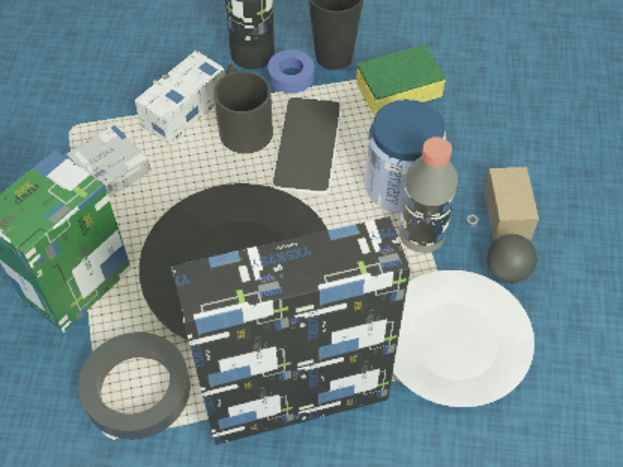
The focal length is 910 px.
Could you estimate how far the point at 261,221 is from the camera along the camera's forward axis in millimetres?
1092

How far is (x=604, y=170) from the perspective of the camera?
1.15 m

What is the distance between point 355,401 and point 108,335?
0.935 ft

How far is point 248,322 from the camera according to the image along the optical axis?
74.6 cm

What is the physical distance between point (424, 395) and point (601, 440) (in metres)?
0.19

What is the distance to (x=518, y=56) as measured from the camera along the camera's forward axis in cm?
125.6

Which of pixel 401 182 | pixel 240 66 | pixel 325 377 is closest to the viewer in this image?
pixel 325 377

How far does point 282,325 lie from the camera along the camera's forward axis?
767 mm

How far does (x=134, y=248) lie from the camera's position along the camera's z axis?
107.7 centimetres

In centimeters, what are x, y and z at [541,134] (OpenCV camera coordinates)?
(29.7, -12.8, 117.8)

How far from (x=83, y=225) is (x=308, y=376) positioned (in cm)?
28.0

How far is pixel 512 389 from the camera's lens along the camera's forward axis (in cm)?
95.7

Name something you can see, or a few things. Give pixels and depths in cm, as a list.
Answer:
- cup [335,24]: 116.2 cm
- ball [512,259]: 101.0 cm
- jar [398,147]: 101.4 cm

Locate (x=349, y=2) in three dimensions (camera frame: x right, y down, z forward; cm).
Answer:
(4.9, -30.2, 120.6)

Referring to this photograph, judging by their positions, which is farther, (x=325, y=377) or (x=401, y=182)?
(x=401, y=182)

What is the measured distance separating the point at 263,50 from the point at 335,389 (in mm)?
513

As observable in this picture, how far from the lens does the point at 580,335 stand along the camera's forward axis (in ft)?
3.33
